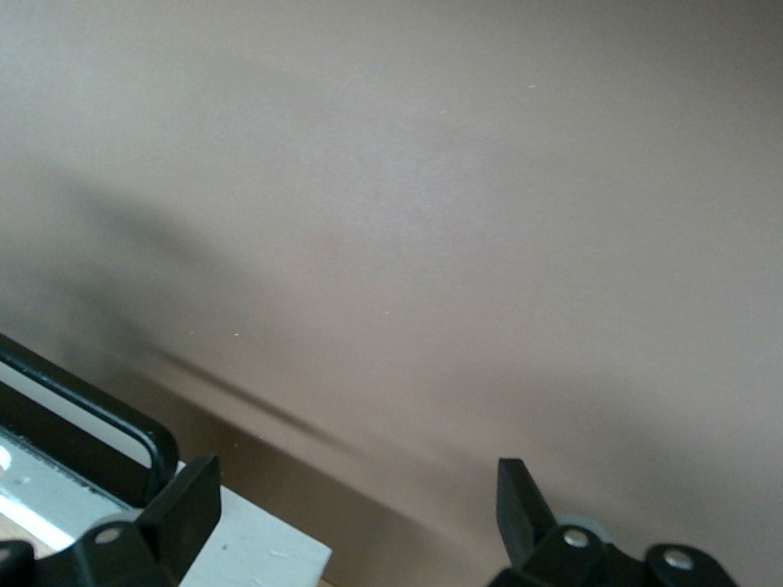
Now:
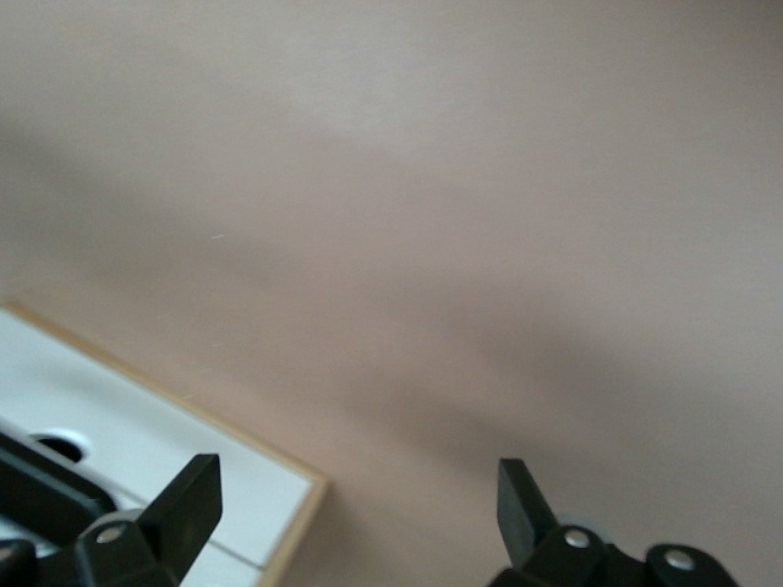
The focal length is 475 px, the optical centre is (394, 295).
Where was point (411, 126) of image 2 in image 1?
[428, 215]
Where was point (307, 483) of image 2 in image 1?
out of view
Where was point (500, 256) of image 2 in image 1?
[529, 341]
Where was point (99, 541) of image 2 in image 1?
on the gripper
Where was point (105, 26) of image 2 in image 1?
[150, 147]
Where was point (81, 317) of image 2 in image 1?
hidden
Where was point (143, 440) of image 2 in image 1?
hidden
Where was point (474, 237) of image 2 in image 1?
[499, 323]
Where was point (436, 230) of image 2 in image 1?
[458, 317]
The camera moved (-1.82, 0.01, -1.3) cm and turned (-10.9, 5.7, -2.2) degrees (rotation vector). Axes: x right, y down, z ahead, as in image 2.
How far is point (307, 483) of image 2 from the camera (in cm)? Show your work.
Match in image 1: out of view, so can't triangulate
Estimated depth ≈ 38.7 cm
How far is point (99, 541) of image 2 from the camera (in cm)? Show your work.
Match in image 1: it moves with the camera, so can't triangulate
Estimated depth ≈ 10.2 cm
